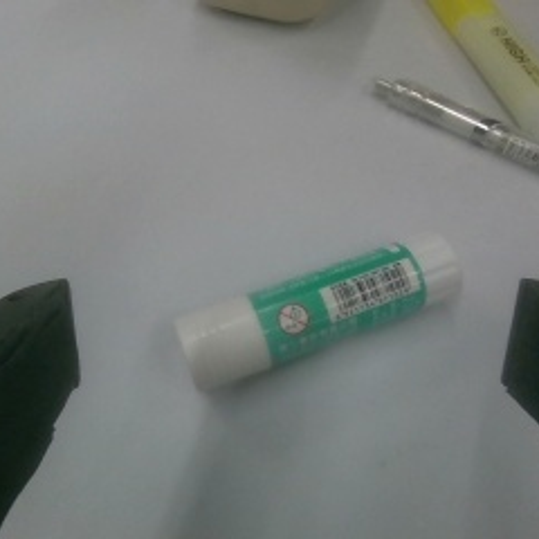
To fit around the green glue stick @ x=252, y=333, the fingers should spread 0.022 meters.
Physically, the green glue stick @ x=252, y=333 is about 0.093 meters in length.
